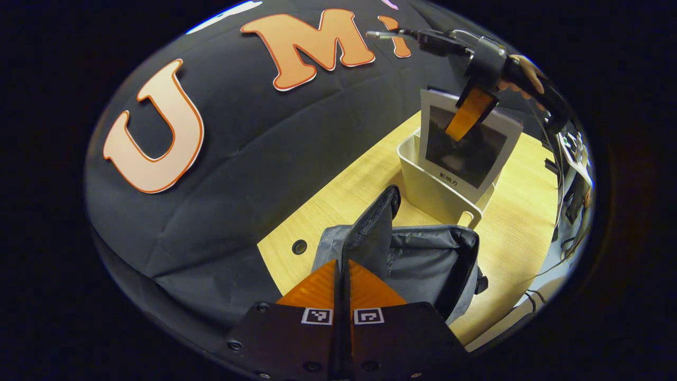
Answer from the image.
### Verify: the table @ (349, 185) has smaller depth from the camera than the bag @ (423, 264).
No

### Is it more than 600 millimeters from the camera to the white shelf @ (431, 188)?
No

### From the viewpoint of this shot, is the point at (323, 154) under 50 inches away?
Yes

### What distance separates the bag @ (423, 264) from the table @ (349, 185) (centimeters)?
About 40.4 centimeters.

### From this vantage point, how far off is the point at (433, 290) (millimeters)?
Roughly 252 millimeters from the viewpoint.

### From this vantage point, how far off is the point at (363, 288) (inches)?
The point at (363, 288) sits about 3.6 inches away.

